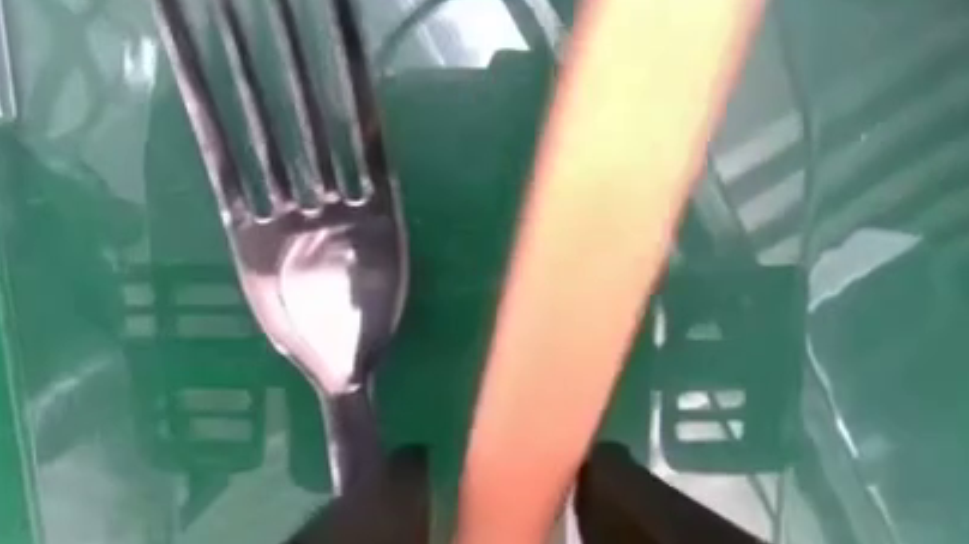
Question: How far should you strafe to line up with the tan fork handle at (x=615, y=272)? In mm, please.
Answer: 10 mm right

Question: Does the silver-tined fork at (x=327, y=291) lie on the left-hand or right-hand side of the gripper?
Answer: left

